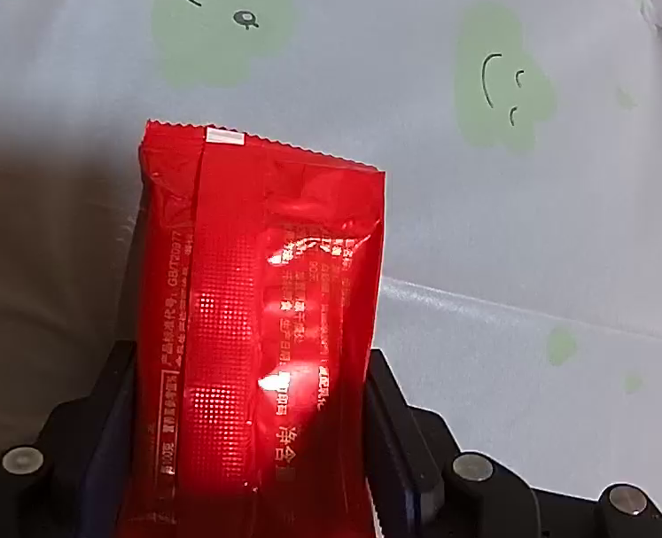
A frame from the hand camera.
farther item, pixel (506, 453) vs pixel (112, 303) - pixel (506, 453)
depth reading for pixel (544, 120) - 18.0 centimeters
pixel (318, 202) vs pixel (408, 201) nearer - pixel (318, 202)
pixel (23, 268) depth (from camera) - 11.2 centimeters
